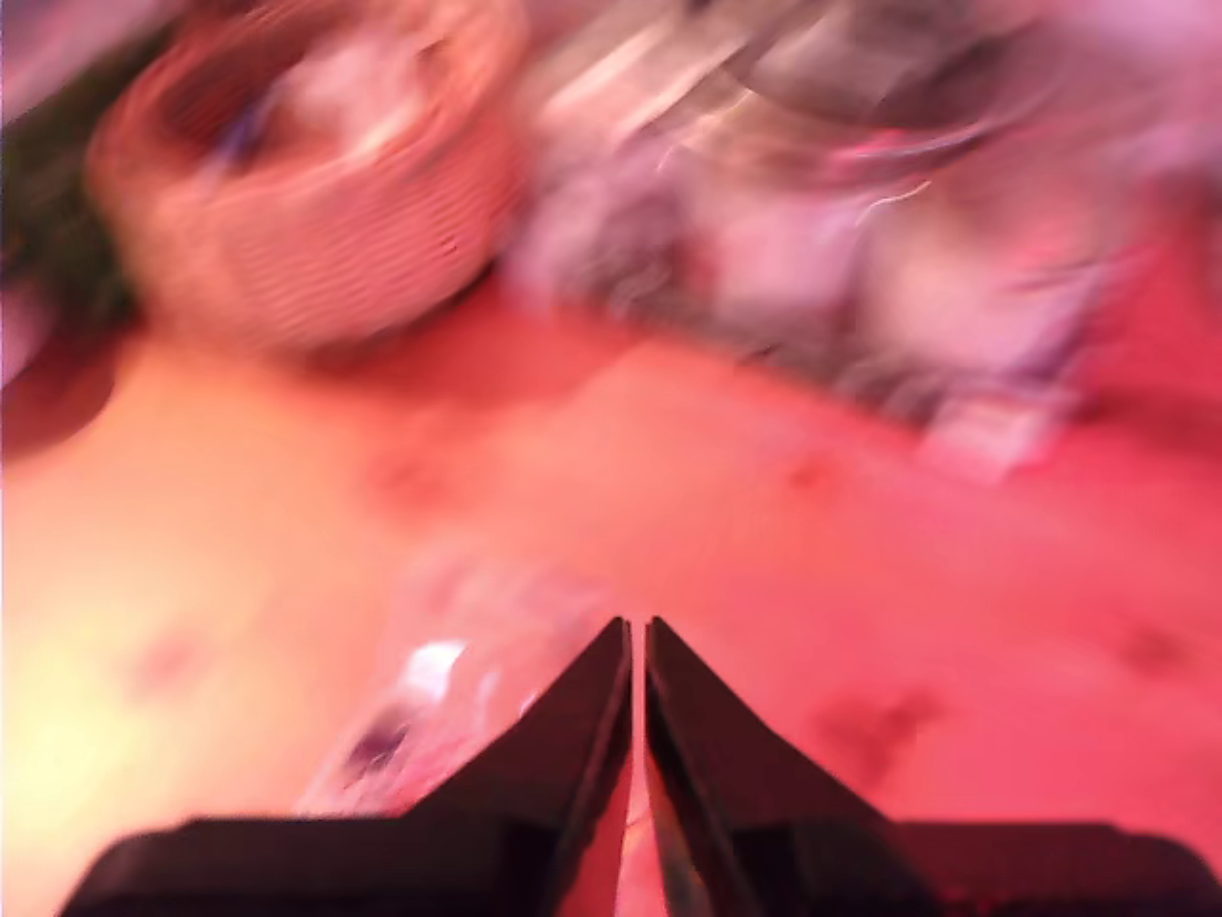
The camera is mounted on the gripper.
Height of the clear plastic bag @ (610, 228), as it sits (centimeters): 12
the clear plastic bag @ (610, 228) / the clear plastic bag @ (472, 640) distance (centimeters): 22
